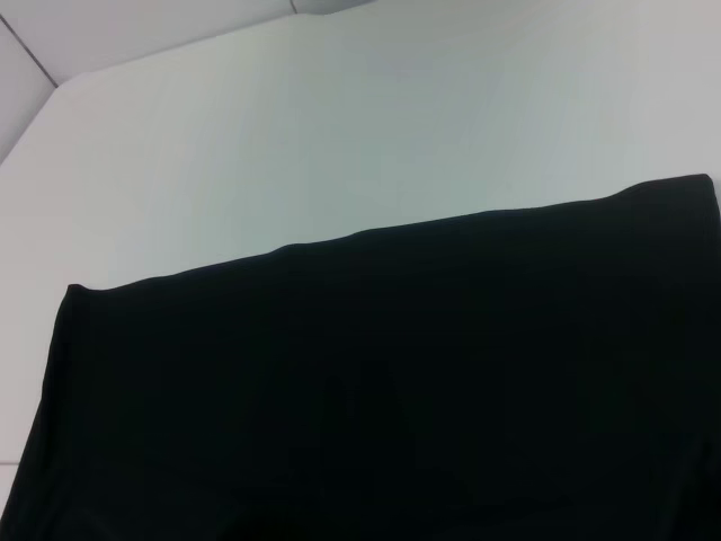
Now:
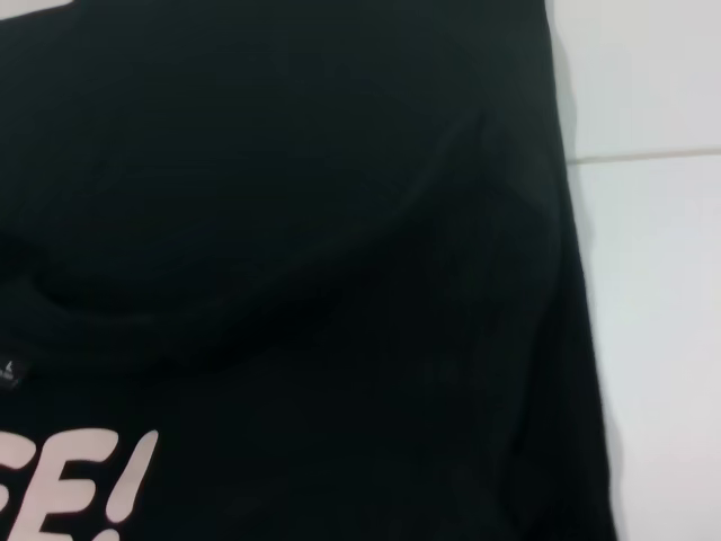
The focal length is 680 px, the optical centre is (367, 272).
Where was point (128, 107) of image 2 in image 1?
[345, 370]
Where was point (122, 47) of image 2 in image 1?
[327, 303]
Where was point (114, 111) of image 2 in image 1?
[332, 373]
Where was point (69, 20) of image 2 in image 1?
[272, 270]
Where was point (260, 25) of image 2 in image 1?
[454, 285]
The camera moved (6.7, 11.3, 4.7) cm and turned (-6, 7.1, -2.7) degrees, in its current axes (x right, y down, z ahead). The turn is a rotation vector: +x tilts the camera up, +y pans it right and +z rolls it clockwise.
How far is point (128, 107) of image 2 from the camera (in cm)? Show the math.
Same point in image 1: (345, 370)
Lens distortion: small
Without the rotation = (345, 370) rotated by (6, -7.1, 2.7) degrees = (257, 296)
Parallax in y = 296 - 107 = 189 px
Pixels from centre = 296 - 272 = 24 px
Depth = (focal length × move down - pixels from centre × move ahead) / parallax = (680 × 11.3 - 24 × 4.7) / 189 = (7684 - 112.8) / 189 = 7571.2 / 189 = 40.1 cm
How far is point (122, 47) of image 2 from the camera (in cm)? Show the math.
Same point in image 1: (327, 303)
Lens distortion: small
Without the rotation = (327, 303) rotated by (6, -7.1, 2.7) degrees = (242, 228)
Parallax in y = 228 - 47 = 181 px
Pixels from centre = 228 - 272 = -44 px
Depth = (focal length × move down - pixels from centre × move ahead) / parallax = (680 × 11.3 - (-44) × 4.7) / 181 = (7684 - (-206.8)) / 181 = 7890.8 / 181 = 43.6 cm
